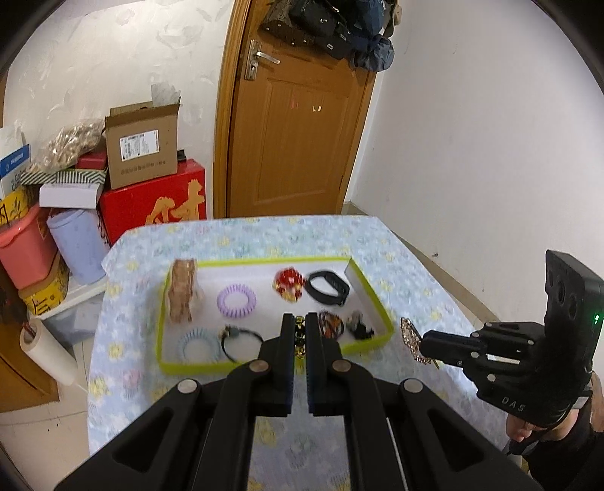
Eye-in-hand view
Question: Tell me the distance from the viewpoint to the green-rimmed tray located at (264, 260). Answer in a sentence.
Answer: From where the picture was taken, the green-rimmed tray located at (264, 260) is about 33.7 centimetres away.

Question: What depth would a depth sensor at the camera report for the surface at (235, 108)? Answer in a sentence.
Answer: The camera sees the surface at (235, 108) at a depth of 76.8 centimetres.

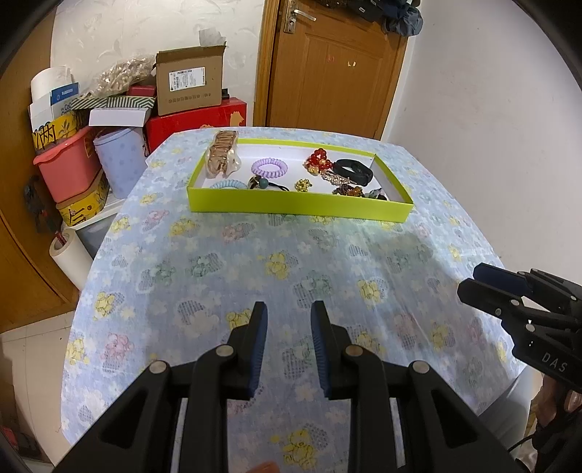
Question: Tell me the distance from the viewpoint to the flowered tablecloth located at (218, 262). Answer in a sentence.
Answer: From where the picture was taken, the flowered tablecloth located at (218, 262) is about 20.2 centimetres away.

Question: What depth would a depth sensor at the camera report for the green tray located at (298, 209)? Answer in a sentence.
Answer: The camera sees the green tray located at (298, 209) at a depth of 25.2 centimetres.

